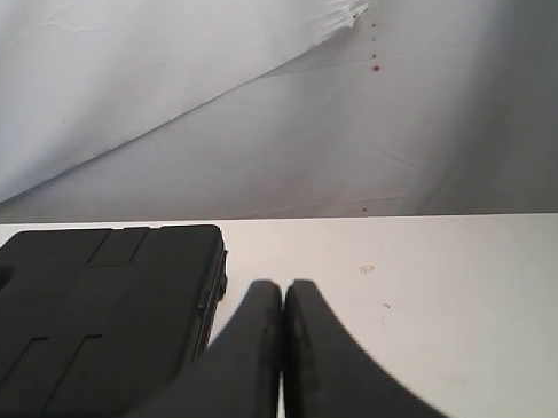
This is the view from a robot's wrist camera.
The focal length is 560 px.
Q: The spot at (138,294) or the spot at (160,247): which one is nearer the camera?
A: the spot at (138,294)
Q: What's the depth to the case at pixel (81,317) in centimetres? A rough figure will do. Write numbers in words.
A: forty-three centimetres
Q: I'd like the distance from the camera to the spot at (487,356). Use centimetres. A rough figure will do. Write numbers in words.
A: forty-seven centimetres
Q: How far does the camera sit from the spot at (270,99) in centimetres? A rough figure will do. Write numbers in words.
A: ninety-three centimetres
